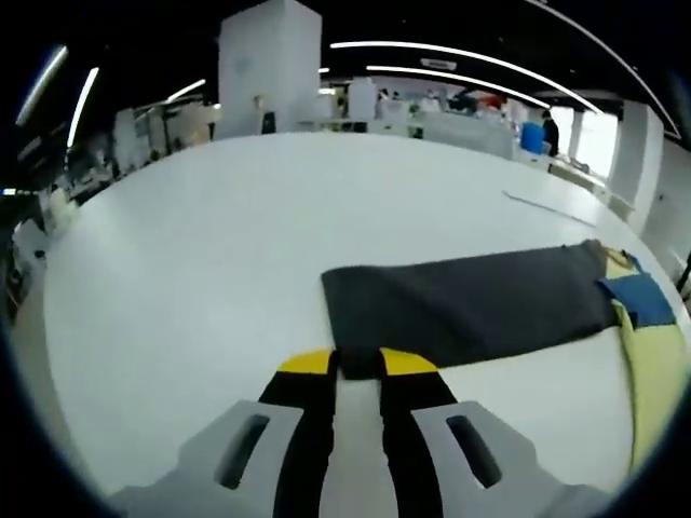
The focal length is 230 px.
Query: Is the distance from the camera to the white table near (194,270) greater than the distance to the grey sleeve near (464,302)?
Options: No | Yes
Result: Yes
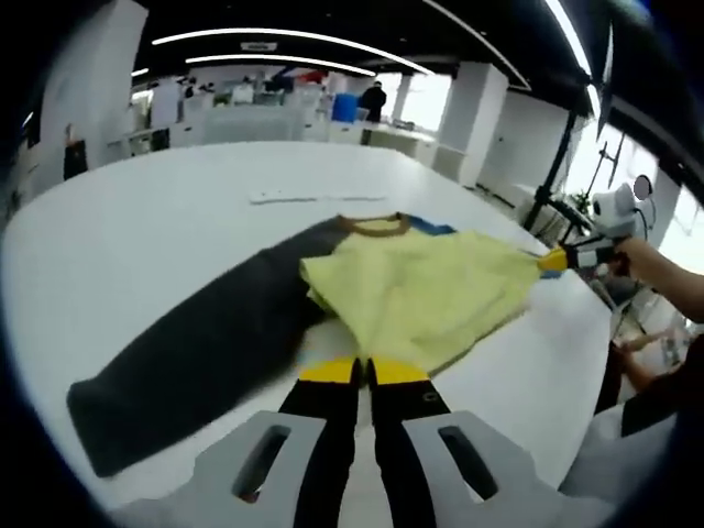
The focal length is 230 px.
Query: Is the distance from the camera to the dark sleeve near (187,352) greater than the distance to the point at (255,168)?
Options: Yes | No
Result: No
